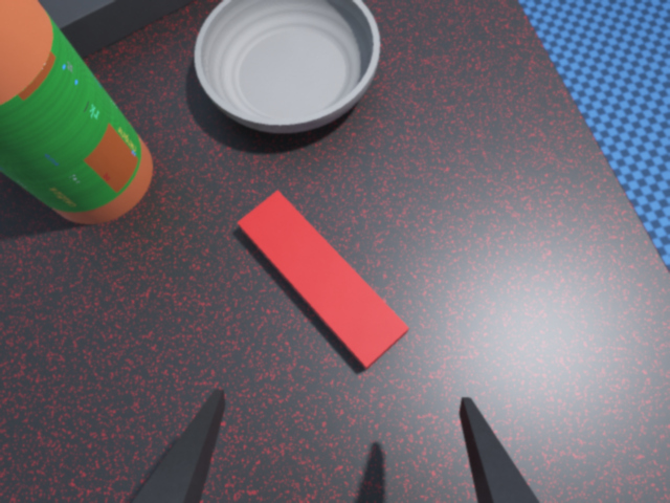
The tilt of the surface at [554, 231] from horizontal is 0°.
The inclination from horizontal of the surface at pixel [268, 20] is 36°.
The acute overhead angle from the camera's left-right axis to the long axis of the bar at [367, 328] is 49°.
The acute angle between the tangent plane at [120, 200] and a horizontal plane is 90°.
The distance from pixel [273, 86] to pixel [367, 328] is 0.148 m.
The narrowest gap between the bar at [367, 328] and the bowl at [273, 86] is 0.030 m.
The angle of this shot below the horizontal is 69°.
